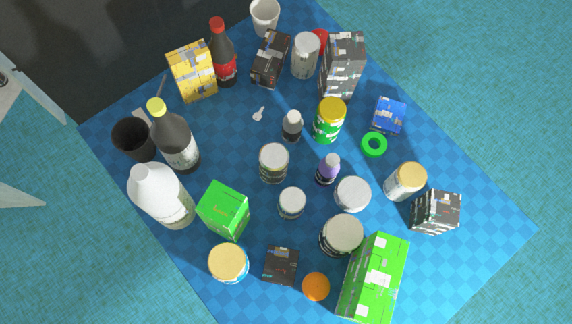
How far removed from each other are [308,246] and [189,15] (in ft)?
2.40

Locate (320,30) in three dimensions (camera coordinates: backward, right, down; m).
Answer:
(-1.080, 0.090, -0.340)

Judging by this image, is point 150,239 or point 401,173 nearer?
point 401,173

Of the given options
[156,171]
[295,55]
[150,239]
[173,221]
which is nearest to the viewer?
[156,171]

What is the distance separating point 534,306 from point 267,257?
4.964 feet

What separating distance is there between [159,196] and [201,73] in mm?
352

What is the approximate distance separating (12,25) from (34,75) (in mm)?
161

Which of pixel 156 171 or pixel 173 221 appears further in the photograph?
pixel 173 221

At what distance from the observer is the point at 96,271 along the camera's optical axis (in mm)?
1791

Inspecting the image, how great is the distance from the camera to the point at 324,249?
917mm

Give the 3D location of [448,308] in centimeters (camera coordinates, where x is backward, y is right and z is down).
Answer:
(-93.8, 36.3, 32.8)

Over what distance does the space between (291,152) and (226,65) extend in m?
0.26

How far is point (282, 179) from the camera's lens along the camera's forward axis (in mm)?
985

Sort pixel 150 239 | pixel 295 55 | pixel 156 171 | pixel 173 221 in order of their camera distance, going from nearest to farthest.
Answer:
pixel 156 171
pixel 173 221
pixel 295 55
pixel 150 239

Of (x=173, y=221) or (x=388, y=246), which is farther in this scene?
(x=173, y=221)

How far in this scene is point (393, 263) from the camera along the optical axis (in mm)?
752

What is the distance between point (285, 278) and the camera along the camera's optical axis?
916 mm

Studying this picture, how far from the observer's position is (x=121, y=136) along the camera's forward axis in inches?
37.42

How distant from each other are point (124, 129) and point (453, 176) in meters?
0.79

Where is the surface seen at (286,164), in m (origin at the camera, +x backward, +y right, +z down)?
(-0.900, 0.001, 0.005)

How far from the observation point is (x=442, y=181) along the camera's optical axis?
1.03m

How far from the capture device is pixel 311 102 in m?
1.08

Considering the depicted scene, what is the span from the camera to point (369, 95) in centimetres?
109.6
